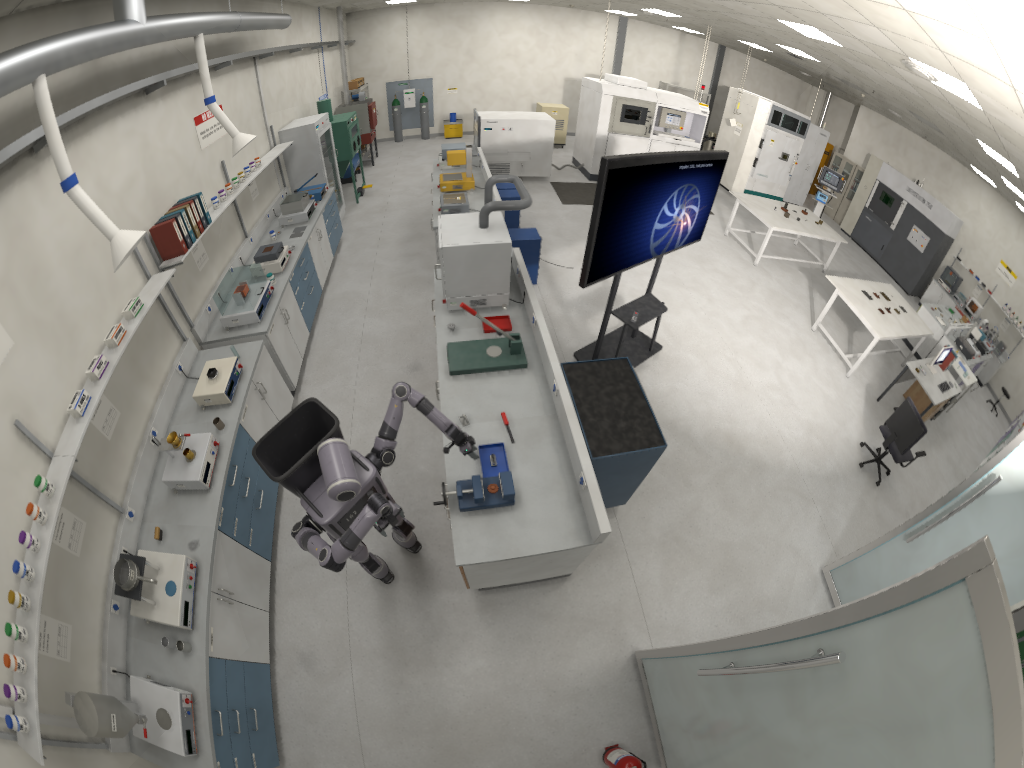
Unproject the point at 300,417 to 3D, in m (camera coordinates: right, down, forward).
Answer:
(-0.929, 0.147, 1.535)

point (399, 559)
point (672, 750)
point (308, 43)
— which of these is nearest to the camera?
point (672, 750)

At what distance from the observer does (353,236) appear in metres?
5.196

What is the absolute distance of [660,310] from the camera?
3.206m

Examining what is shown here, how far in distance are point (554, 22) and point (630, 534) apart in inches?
433.61

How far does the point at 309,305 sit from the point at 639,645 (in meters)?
4.265

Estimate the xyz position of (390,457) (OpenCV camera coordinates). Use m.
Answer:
(-0.532, 0.322, 1.629)

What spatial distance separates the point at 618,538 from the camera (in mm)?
2625

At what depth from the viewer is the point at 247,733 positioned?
1.187m

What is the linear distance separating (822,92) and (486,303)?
1489.0cm

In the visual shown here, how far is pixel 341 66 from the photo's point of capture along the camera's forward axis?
5611 millimetres

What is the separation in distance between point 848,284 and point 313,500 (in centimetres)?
637.9

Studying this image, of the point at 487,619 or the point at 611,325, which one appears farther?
the point at 611,325

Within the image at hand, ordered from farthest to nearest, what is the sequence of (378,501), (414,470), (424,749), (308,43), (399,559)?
(308,43) > (414,470) > (399,559) > (424,749) > (378,501)

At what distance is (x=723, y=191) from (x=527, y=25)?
642.9 cm

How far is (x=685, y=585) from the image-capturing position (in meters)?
2.377

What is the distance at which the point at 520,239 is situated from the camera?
4001 mm

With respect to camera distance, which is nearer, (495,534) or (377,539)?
(495,534)

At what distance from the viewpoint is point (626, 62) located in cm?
774.5

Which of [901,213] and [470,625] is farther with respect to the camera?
[901,213]

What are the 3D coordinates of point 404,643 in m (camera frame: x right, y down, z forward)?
(-0.699, 1.688, 2.079)

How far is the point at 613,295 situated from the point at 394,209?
446.7cm

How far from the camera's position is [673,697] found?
5.049 ft
